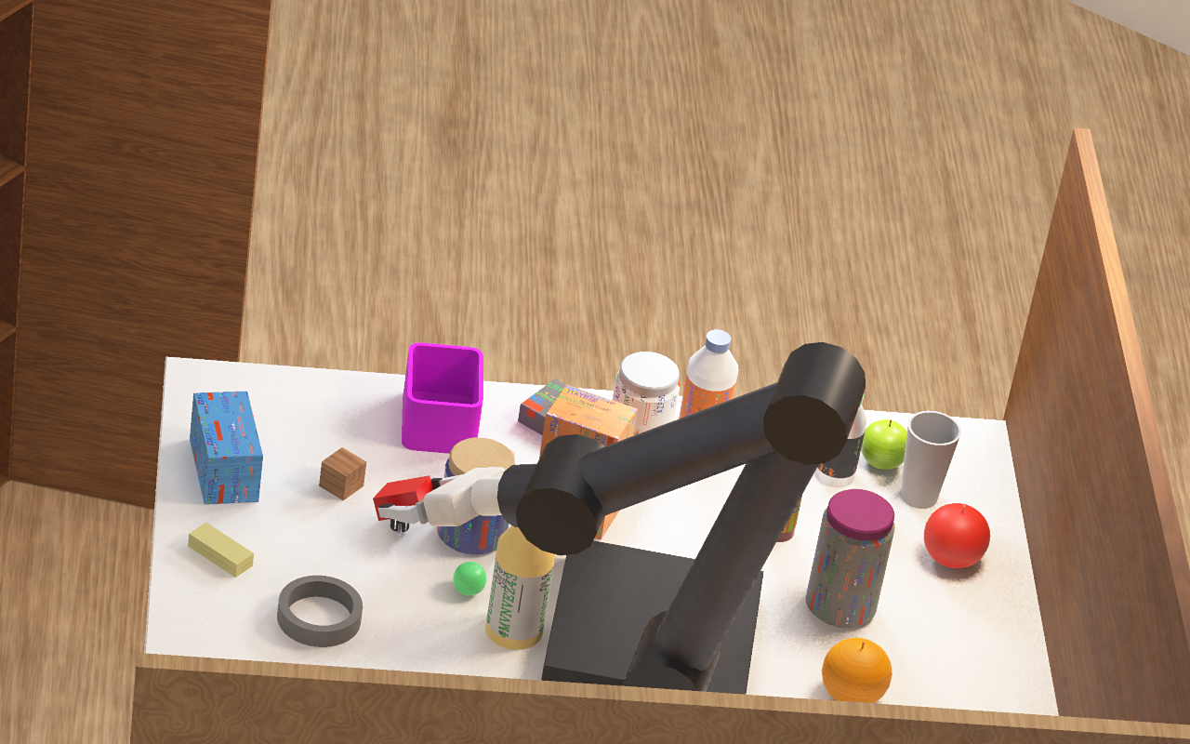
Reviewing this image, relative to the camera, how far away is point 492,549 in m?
4.883

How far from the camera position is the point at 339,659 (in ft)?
15.465

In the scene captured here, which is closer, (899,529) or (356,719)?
(356,719)

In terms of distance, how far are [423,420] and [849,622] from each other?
22.66 inches

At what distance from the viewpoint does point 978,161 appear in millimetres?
7017

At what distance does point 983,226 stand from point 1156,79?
60.7 cm

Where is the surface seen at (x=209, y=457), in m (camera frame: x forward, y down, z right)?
(4.852, 0.100, -0.453)

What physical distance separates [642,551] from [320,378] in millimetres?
504

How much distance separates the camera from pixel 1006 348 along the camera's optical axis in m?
6.612

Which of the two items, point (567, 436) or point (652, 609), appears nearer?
point (567, 436)

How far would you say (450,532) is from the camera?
15.979ft

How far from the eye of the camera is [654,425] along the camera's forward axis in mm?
4990

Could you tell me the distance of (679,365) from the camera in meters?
6.468

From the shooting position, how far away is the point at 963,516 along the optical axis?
494.2cm

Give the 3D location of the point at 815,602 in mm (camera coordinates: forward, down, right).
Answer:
(4859, 271, 260)

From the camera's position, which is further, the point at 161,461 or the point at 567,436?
the point at 161,461

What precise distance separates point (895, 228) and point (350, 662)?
91.68 inches
